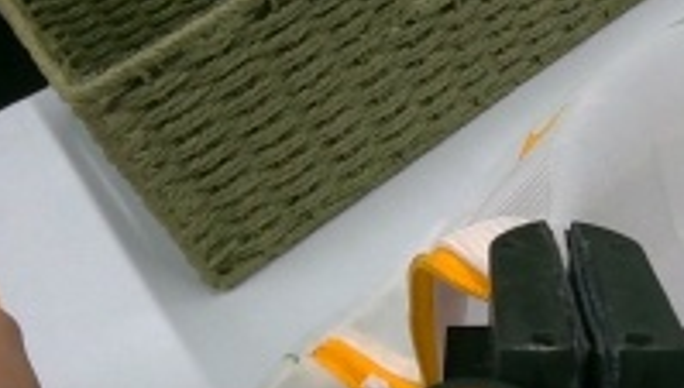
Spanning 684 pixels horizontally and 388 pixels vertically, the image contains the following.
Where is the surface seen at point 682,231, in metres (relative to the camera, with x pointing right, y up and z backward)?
(0.138, -0.015, -0.285)

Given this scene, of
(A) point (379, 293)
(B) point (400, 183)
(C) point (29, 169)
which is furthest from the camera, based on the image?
(C) point (29, 169)

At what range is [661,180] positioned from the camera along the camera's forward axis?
294 mm

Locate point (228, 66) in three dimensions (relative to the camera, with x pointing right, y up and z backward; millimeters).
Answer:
(-44, 51, -319)

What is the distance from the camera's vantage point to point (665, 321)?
7.8 cm

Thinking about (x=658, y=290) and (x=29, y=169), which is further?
(x=29, y=169)

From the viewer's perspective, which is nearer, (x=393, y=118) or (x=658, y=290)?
(x=658, y=290)

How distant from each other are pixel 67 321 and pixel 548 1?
288 millimetres

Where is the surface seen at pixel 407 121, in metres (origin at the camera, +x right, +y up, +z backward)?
(0.033, 0.035, -0.371)

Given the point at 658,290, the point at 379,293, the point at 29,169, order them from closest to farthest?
the point at 658,290, the point at 379,293, the point at 29,169

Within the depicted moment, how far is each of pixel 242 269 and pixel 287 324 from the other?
0.135 feet

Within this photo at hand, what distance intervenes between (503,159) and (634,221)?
0.09 m

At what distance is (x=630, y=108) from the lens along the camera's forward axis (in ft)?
1.00

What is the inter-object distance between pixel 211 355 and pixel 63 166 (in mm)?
205

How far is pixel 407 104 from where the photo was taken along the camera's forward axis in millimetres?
367

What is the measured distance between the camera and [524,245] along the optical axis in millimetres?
106

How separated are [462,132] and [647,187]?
0.382 ft

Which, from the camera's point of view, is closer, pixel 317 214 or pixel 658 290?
pixel 658 290

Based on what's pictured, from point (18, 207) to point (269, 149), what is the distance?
0.670ft

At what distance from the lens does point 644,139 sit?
300mm

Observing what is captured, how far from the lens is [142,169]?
1.060 feet

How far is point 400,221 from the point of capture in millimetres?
357

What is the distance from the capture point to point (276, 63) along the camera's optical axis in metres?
0.33
